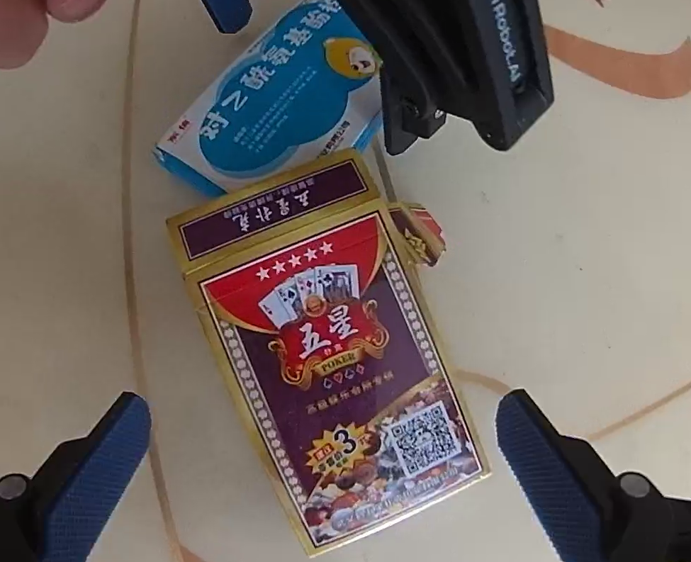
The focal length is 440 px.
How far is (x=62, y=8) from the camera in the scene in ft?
0.204

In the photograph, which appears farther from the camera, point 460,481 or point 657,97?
point 657,97

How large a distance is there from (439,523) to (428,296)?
0.261 ft

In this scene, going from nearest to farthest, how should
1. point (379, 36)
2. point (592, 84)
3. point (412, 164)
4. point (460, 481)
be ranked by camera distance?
point (379, 36)
point (460, 481)
point (412, 164)
point (592, 84)

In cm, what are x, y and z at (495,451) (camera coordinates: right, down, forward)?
(5.2, 5.9, 13.6)

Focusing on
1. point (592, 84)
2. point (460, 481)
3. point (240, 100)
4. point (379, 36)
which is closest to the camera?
point (379, 36)

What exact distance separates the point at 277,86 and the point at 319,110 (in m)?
0.019

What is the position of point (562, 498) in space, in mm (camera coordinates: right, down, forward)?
(46, 45, 75)

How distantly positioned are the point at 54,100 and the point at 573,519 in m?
0.252

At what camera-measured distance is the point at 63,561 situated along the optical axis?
0.057 metres

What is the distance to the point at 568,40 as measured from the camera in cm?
19.5

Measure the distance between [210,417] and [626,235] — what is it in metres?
0.183

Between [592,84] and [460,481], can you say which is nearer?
[460,481]

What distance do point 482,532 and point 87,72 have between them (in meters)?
0.264

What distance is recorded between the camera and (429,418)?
0.378ft

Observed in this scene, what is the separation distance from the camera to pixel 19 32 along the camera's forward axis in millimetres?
59

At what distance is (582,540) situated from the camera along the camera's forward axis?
64 mm

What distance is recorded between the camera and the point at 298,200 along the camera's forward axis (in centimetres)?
12.0

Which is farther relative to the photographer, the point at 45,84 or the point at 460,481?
the point at 45,84

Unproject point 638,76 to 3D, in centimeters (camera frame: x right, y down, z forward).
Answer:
(17.6, -11.9, 19.4)

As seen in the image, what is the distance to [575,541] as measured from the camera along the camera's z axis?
66mm

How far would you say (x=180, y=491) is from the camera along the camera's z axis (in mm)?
127

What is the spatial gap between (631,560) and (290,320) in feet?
0.318
